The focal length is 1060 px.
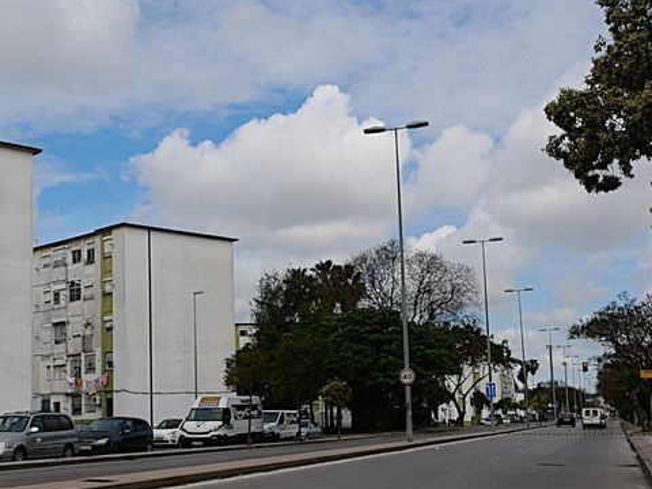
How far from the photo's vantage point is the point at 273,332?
7753cm

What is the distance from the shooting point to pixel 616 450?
35692 millimetres

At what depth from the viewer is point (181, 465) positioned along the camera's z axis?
26325 millimetres

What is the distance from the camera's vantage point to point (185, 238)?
73.3 m

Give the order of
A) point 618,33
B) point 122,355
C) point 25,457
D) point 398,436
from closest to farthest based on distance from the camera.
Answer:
point 618,33
point 25,457
point 398,436
point 122,355

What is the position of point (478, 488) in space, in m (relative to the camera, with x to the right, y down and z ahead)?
(2.56, 4.11, 18.05)

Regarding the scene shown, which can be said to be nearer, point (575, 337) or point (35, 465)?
point (35, 465)

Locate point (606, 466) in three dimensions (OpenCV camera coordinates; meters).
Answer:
(6.61, 5.27, 25.67)

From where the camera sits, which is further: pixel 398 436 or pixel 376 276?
pixel 376 276

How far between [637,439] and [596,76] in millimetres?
26981

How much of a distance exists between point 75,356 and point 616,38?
5859 cm

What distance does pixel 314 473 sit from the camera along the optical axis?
73.8 ft

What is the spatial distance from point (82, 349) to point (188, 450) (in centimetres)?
3324

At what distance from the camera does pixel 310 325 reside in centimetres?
7064

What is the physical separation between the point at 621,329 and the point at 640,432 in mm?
15450

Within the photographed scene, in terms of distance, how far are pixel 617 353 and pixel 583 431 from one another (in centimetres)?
561

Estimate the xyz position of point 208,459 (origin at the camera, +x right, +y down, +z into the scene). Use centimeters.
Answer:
(-327, 600, 2930)

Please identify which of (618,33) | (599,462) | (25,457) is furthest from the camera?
(25,457)

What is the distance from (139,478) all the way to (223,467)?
3511 mm

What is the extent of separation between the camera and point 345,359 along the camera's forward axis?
66432 mm

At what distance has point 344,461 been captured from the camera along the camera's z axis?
91.1ft

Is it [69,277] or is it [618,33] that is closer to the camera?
[618,33]

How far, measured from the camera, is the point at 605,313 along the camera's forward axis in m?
70.3
